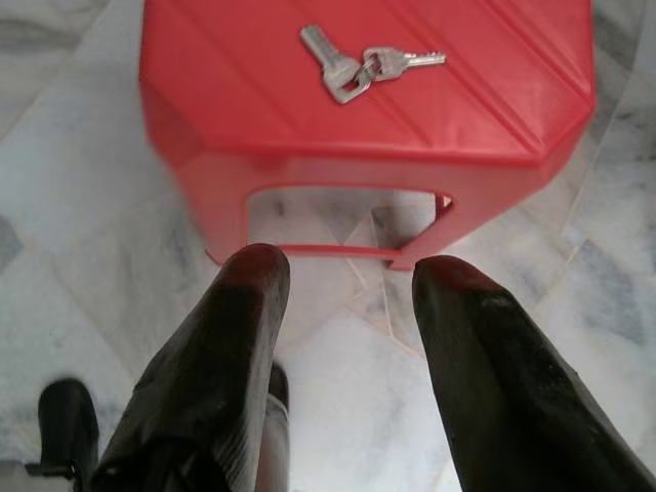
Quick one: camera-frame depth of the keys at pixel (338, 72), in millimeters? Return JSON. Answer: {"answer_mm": 226}
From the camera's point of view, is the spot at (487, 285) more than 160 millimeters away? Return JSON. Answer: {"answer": false}
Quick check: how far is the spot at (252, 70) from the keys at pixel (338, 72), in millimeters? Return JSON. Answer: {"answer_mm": 47}
